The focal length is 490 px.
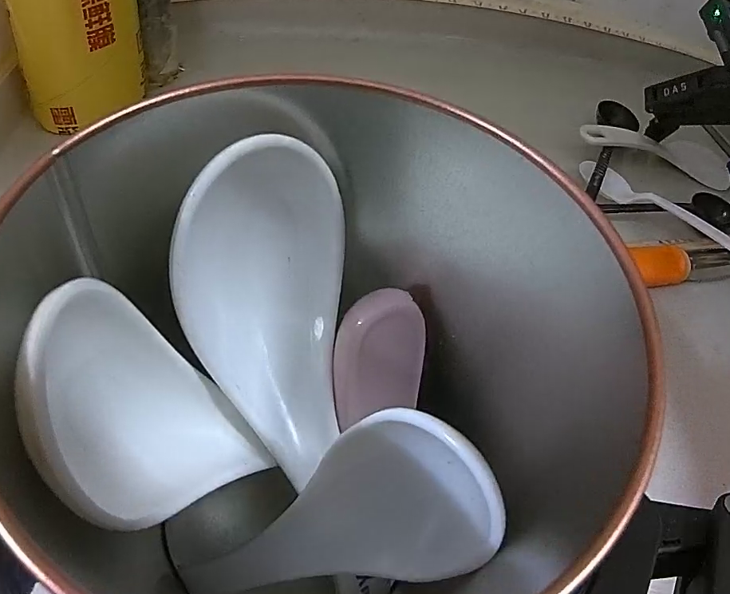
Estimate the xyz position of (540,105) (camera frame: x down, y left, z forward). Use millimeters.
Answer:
(-154, -151, 371)

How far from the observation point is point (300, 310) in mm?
100

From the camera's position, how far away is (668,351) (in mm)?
232

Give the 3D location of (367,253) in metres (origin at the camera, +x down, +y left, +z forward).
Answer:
(-0.009, -0.001, 0.106)

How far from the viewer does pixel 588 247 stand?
0.07 meters

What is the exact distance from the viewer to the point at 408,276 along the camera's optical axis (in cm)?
10.6

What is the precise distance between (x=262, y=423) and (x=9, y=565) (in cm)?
5.7

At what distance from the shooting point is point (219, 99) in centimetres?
7.9

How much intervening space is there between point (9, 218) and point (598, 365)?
94 mm

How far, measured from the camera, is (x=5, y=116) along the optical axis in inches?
9.74

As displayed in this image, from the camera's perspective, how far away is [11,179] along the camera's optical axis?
24.4cm

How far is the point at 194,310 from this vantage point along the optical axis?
91 millimetres

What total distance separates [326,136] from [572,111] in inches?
14.29

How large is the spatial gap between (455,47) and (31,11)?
14.34 inches

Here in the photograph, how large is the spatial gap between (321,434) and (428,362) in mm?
30

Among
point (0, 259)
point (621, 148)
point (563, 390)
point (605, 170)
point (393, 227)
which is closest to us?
point (0, 259)

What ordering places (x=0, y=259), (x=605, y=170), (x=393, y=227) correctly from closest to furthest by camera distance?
(x=0, y=259), (x=393, y=227), (x=605, y=170)

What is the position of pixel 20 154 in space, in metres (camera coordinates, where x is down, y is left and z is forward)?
(-0.092, 0.226, 0.257)

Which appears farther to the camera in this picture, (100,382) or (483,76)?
(483,76)

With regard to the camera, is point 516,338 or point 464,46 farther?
point 464,46

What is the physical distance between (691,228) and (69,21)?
43.5 cm

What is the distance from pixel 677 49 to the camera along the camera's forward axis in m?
0.45

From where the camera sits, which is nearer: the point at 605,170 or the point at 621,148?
the point at 605,170
